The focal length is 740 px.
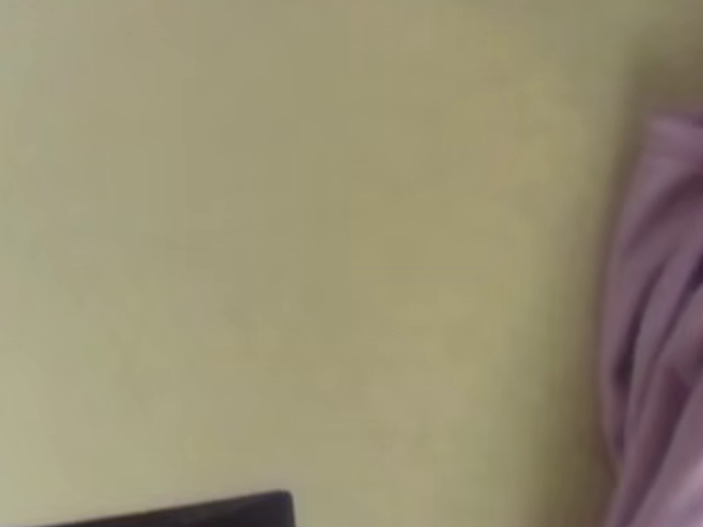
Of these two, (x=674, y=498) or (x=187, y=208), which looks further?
(x=187, y=208)

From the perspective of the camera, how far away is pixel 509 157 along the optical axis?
0.319 meters

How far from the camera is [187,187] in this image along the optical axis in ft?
1.092

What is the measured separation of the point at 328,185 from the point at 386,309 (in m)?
0.063

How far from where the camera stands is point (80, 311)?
1.043ft

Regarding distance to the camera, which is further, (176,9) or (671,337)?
(176,9)

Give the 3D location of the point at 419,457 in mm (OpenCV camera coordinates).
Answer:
(25, 75, 278)

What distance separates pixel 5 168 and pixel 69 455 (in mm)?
152

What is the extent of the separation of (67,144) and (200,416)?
157mm

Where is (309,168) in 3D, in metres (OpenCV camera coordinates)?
(-0.019, -0.042, 0.328)

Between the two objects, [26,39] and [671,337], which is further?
[26,39]

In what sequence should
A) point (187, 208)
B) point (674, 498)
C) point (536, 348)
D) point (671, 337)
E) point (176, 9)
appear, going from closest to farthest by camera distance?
point (674, 498), point (671, 337), point (536, 348), point (187, 208), point (176, 9)

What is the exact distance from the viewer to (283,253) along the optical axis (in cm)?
31.5

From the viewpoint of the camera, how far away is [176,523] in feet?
0.263

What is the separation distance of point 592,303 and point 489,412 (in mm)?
63

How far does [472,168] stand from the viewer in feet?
1.047

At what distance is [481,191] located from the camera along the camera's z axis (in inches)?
12.39

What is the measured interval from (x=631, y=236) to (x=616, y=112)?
0.068 m

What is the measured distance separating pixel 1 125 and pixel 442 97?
0.233 meters

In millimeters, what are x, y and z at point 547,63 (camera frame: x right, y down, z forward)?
(90, -97, 335)

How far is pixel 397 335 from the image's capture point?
29.7cm

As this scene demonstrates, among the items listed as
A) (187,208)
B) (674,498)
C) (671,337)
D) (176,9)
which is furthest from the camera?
(176,9)

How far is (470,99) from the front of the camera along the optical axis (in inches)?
13.07
